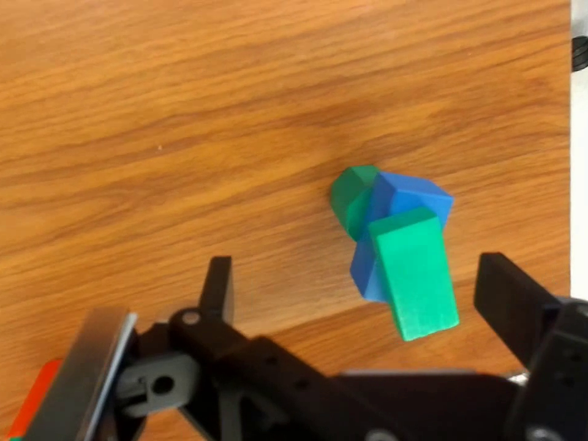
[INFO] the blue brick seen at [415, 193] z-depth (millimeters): 209
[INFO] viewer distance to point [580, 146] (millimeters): 1117
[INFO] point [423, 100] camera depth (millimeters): 259
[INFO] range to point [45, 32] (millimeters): 222
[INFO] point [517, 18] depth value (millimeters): 248
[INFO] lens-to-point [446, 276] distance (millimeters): 209
